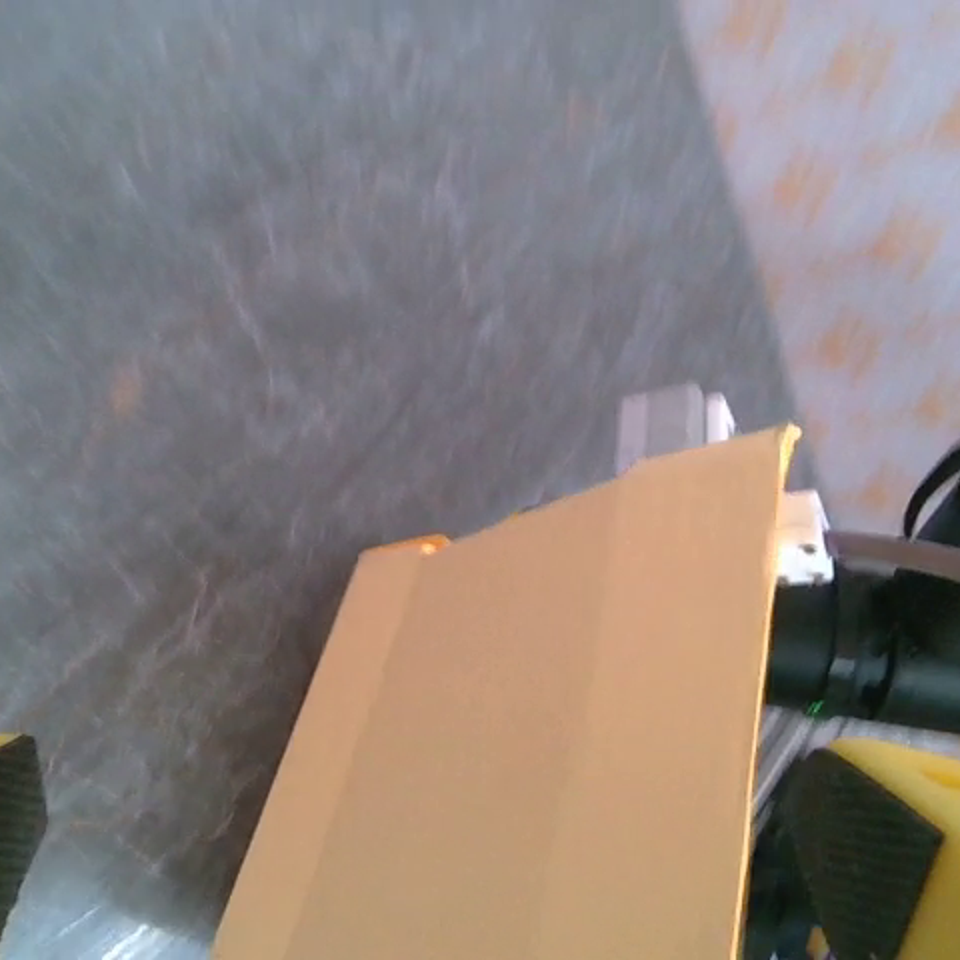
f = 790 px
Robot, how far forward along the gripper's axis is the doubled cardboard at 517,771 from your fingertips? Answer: 64 millimetres or so.
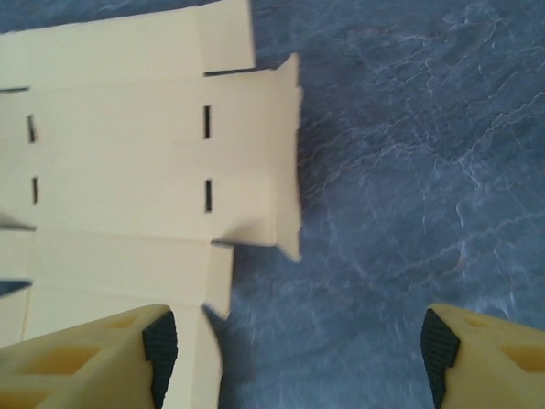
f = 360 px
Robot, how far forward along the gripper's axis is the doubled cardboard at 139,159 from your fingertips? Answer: 155 millimetres or so.
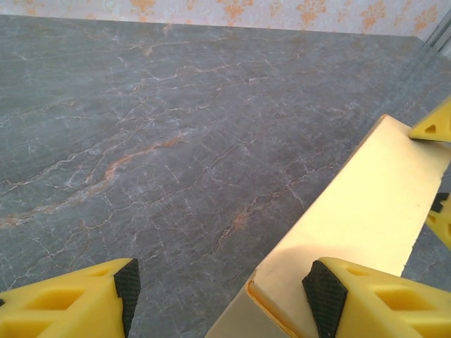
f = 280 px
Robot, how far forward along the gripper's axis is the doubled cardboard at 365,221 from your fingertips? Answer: 25 millimetres or so.
